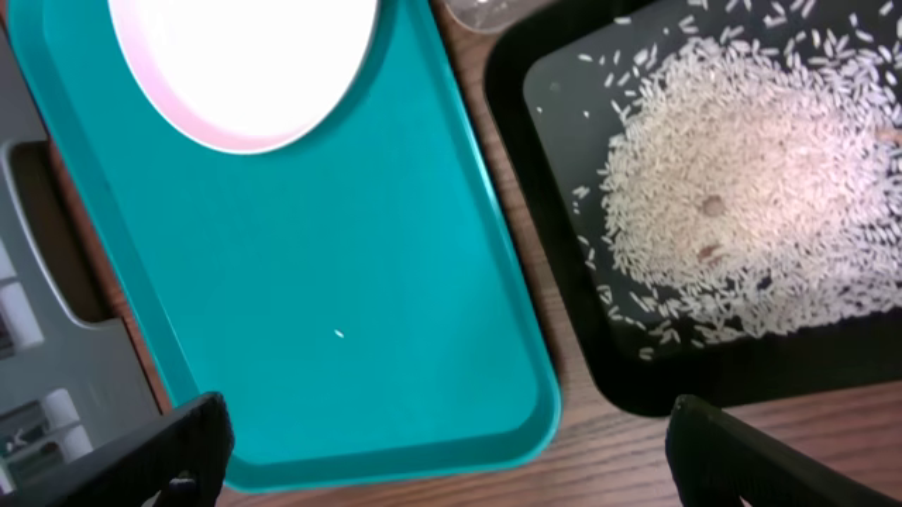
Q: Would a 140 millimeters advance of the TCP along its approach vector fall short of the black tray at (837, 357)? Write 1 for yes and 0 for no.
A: 0
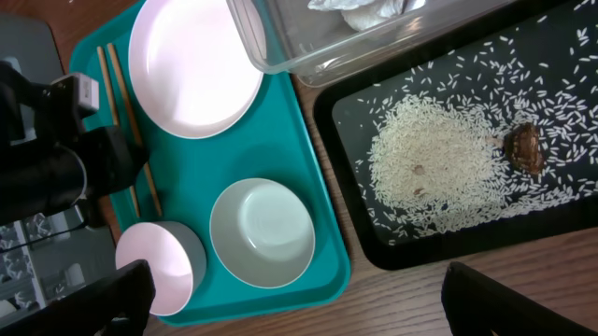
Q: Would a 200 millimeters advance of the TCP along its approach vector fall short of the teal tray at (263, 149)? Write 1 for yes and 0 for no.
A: 1
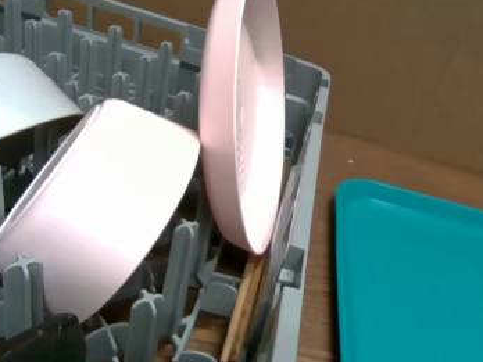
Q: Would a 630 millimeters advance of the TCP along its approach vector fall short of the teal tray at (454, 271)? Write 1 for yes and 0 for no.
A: 0
